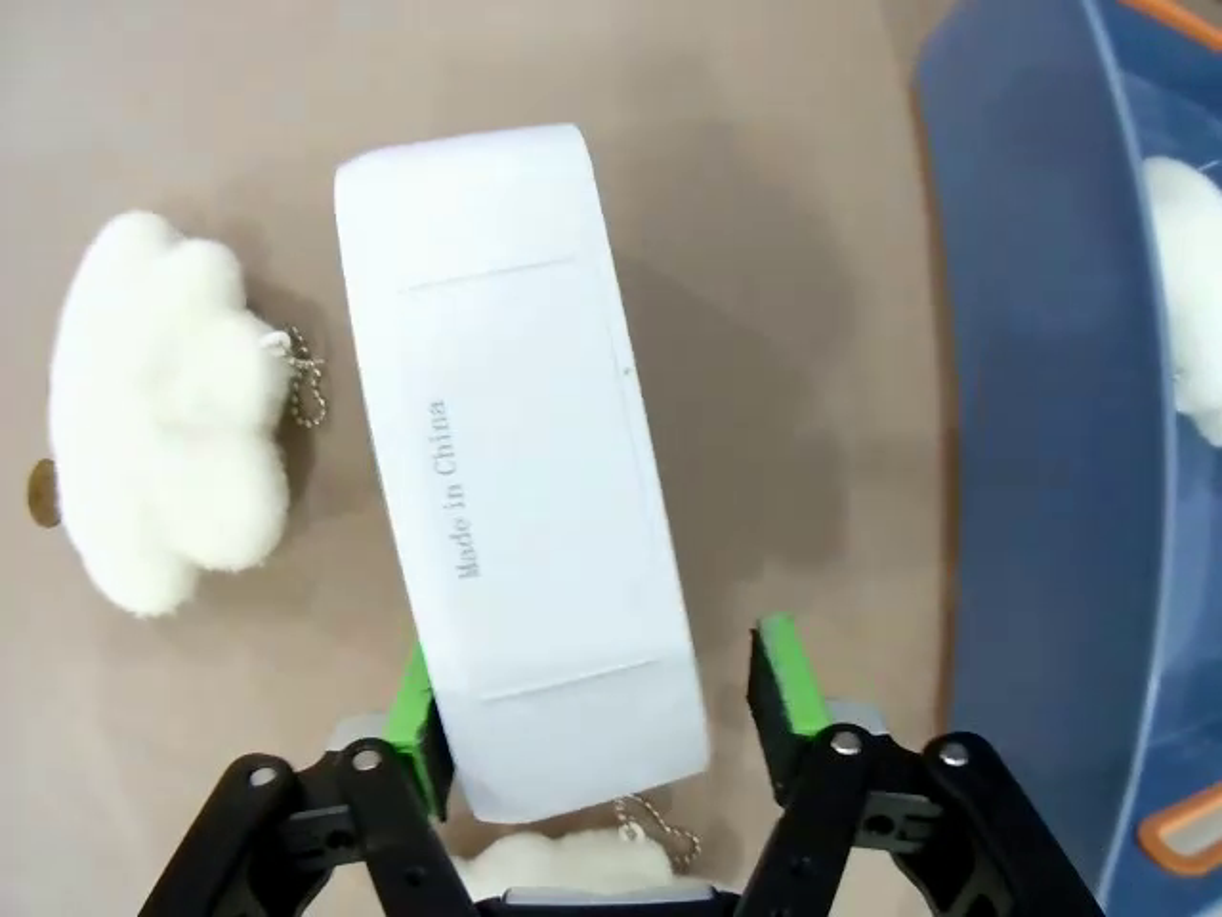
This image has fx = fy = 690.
Operator: Edge to edge, how wide is the digital clock?
a: 0.05 metres
b: 0.02 metres
c: 0.10 metres
Robot: a
Operator: In terms of depth, which comes first from the camera: the bench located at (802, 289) or the digital clock?
a: the digital clock
b: the bench
Robot: a
